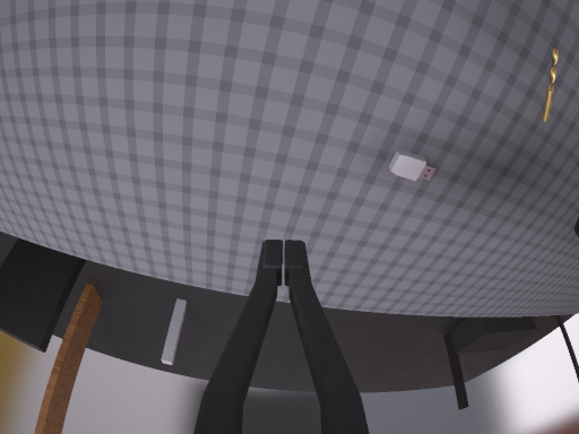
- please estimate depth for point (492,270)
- Roughly 31.0 cm from the viewpoint.
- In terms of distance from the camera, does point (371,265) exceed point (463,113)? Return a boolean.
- True
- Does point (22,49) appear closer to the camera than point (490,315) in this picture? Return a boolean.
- True
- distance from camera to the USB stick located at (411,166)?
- Roughly 20.3 cm from the viewpoint.
